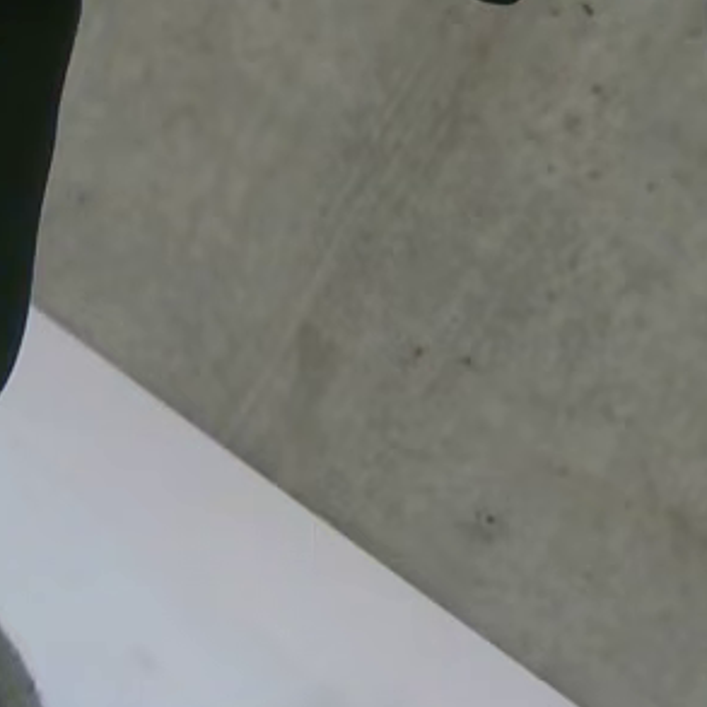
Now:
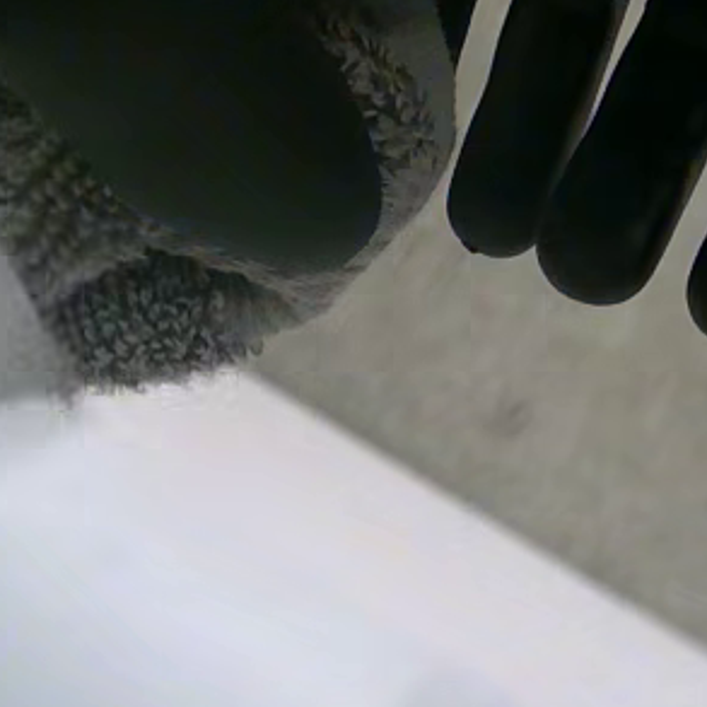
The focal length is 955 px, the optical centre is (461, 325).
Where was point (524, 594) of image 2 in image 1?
[489, 696]
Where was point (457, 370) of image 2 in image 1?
[440, 477]
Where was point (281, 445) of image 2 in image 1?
[274, 538]
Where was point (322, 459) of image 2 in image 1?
[311, 554]
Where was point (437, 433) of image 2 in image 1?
[416, 532]
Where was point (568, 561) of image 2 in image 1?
[526, 661]
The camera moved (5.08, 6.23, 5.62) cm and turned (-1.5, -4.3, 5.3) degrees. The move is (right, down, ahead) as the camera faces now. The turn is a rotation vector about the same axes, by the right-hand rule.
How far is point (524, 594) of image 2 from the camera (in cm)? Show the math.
Same point in image 1: (489, 696)
Lens distortion: small
With the camera's turn undone = (489, 696) rotated by (1.5, 4.3, -5.3) degrees = (593, 662)
Parallax in x = 593 - 524 = 69 px
Pixels from centre = 593 - 461 = 132 px
Depth = (focal length * move right - pixels from centre * move ahead) / parallax = (955 * 5.08 - 132 * 5.62) / 69 = (4851.4 - 741.84) / 69 = 4109.56 / 69 = 59.6 cm
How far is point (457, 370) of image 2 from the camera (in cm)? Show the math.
Same point in image 1: (440, 477)
Lens distortion: small
With the camera's turn undone = (440, 477) rotated by (1.5, 4.3, -5.3) degrees = (525, 450)
Parallax in y = 450 - 370 = 80 px
Pixels from centre = 450 - 325 = 125 px
Depth = (focal length * move down - pixels from centre * move ahead) / parallax = (955 * 6.23 - 125 * 5.62) / 80 = (5949.65 - 702.5) / 80 = 5247.15 / 80 = 65.6 cm
